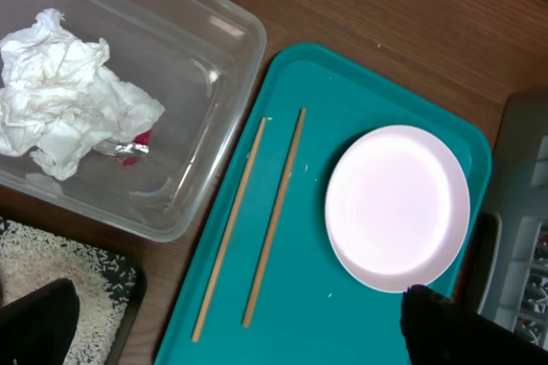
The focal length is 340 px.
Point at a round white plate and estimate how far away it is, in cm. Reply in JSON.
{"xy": [397, 209], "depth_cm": 39.5}
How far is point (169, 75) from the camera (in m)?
0.34
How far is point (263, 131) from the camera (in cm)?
36.1
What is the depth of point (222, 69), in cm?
35.0
